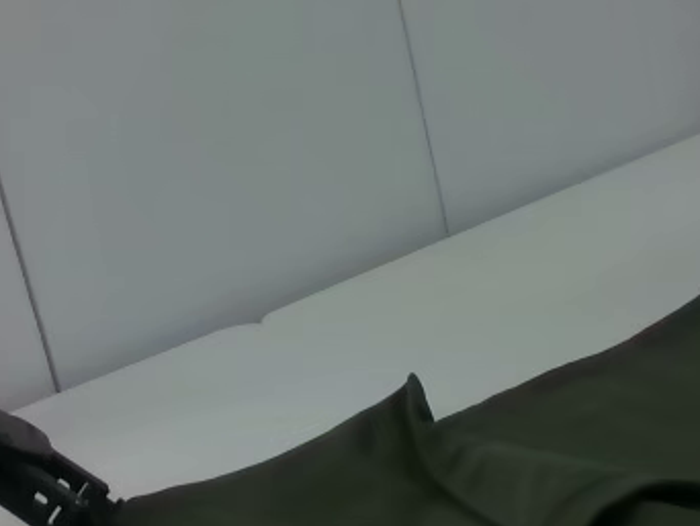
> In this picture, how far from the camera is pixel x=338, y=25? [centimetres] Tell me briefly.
Roughly 101.7 cm.
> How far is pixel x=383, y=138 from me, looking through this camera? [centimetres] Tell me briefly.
About 105.6 cm from the camera.
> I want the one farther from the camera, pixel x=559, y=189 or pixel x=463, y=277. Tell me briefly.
Pixel x=559, y=189.
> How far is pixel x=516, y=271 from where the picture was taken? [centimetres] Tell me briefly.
It's 94.7 cm away.
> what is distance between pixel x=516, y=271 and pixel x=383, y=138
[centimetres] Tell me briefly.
18.6 cm or so.
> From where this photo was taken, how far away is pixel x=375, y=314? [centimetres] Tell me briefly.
About 92.1 cm from the camera.
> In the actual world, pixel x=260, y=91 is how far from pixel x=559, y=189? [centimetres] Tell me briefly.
33.3 cm
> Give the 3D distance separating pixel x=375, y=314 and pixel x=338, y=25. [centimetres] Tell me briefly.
They're about 25.5 cm apart.
